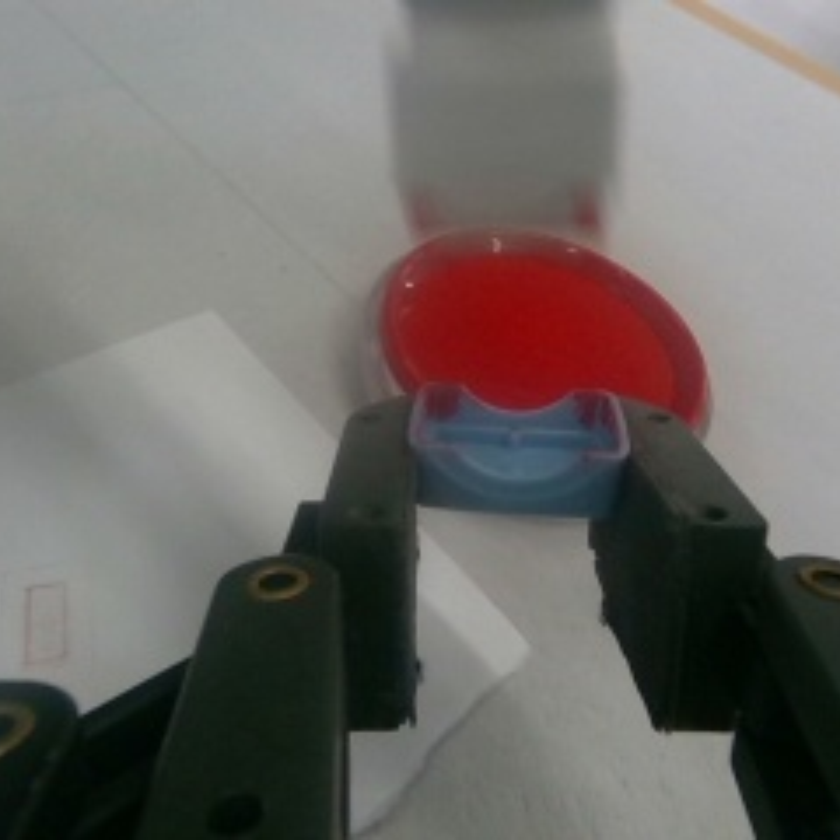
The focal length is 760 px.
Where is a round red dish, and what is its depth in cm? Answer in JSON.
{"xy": [519, 320], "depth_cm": 17.4}
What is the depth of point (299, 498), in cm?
14.4
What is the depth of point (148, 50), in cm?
24.3
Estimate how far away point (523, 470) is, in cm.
7.9
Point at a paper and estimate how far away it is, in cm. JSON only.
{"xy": [5, 544], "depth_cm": 12.6}
